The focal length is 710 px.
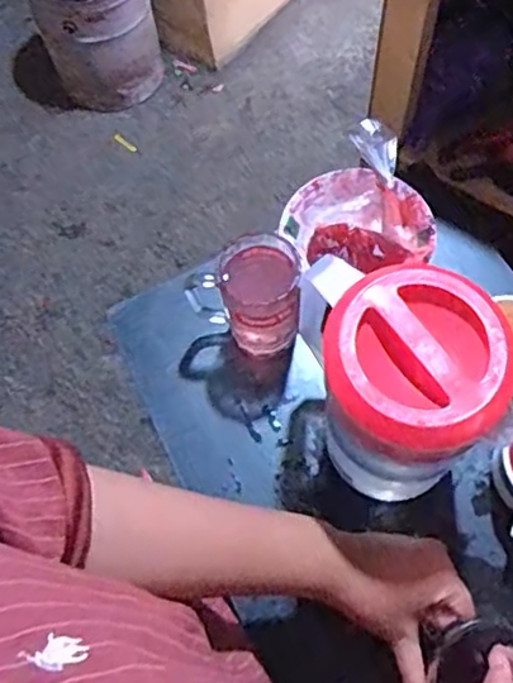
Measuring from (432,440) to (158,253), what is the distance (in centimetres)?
135.8

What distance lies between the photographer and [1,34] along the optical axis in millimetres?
2051

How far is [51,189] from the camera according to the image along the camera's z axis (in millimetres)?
1812

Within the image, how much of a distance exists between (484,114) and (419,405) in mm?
522

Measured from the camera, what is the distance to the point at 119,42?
167.0 cm

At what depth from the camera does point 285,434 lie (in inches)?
27.39

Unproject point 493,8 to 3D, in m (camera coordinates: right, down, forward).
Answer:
(0.283, -0.398, 0.778)

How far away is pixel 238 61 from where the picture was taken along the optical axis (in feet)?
6.193

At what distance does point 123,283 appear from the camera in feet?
5.622

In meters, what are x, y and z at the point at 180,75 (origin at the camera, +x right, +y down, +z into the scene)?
(-0.210, -0.737, 1.882)

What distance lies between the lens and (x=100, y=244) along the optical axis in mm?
1736

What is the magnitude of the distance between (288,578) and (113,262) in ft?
4.283

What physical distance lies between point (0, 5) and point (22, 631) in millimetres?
2197

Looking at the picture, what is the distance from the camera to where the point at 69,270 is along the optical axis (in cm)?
173.2

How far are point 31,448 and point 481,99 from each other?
0.666 meters

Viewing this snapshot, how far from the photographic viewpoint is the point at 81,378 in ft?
5.153

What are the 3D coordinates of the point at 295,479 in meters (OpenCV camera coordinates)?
(0.038, 0.121, 0.689)

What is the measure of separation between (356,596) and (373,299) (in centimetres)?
21.3
